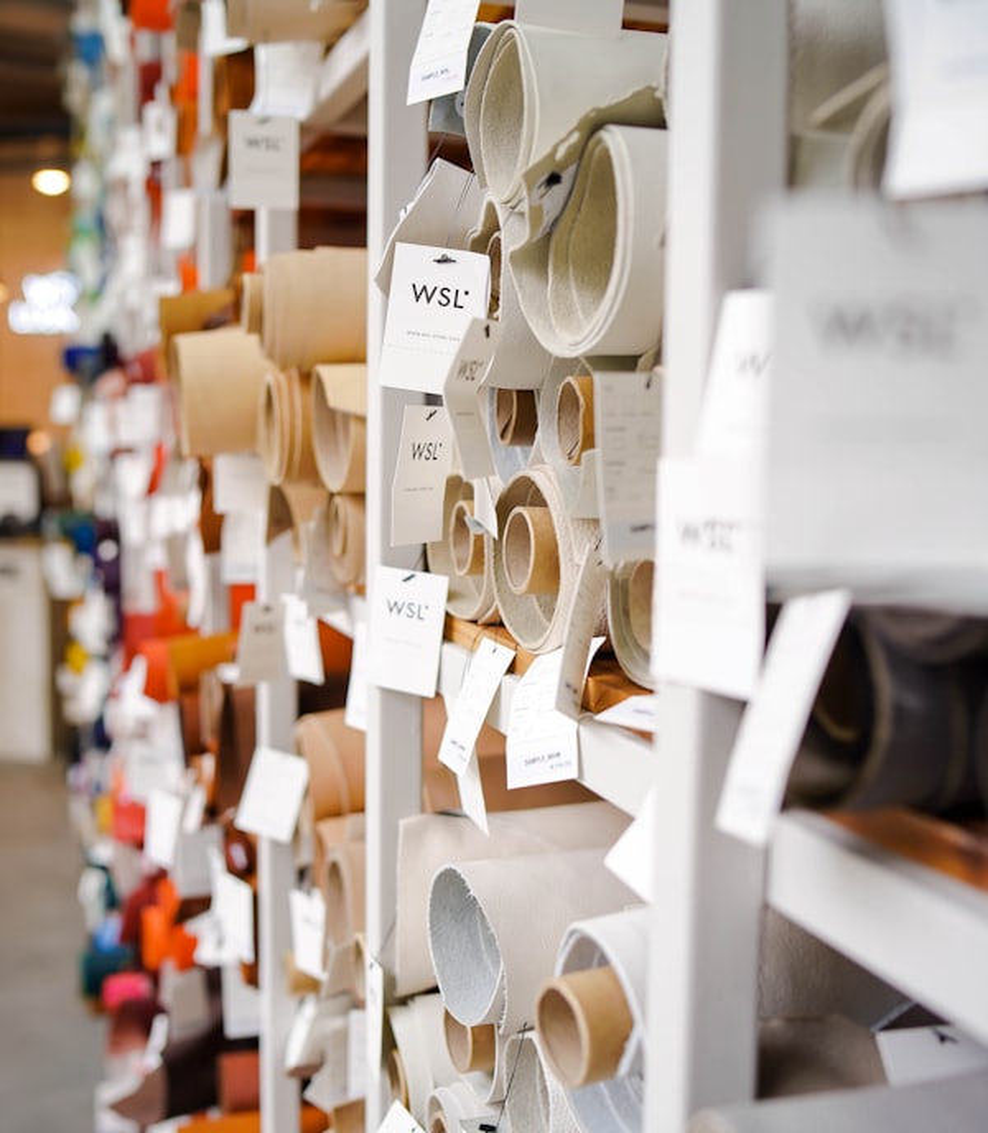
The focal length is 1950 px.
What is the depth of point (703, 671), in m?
0.911
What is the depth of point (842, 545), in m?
0.782
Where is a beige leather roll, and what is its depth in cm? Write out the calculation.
Position in the image: (539, 560)
Edges: (534, 466), (542, 651)
Apparent span = sqrt((542 - 534)^2 + (651 - 466)^2) = 185 px
Real span ≈ 11.7 cm
Distance from the camera = focal length * real span / apparent span = 1950 * 11.7 / 185 = 123.3 cm
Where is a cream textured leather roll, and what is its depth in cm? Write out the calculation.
Position in the image: (601, 252)
Edges: (572, 356), (636, 127)
Apparent span = sqrt((636 - 572)^2 + (356 - 127)^2) = 238 px
Real span ≈ 13.7 cm
Distance from the camera = focal length * real span / apparent span = 1950 * 13.7 / 238 = 112.2 cm
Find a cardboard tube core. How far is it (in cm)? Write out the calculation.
Position in the image: (583, 1025)
Edges: (580, 1086), (587, 969)
Apparent span = sqrt((587 - 580)^2 + (1086 - 969)^2) = 117 px
Real span ≈ 6.2 cm
Distance from the camera = focal length * real span / apparent span = 1950 * 6.2 / 117 = 103.3 cm
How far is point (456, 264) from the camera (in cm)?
134.6
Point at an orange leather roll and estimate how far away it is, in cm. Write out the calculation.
Position in the image: (331, 763)
Edges: (323, 712), (340, 814)
Apparent span = sqrt((340 - 323)^2 + (814 - 712)^2) = 103 px
Real span ≈ 9.8 cm
Distance from the camera = focal length * real span / apparent span = 1950 * 9.8 / 103 = 185.5 cm
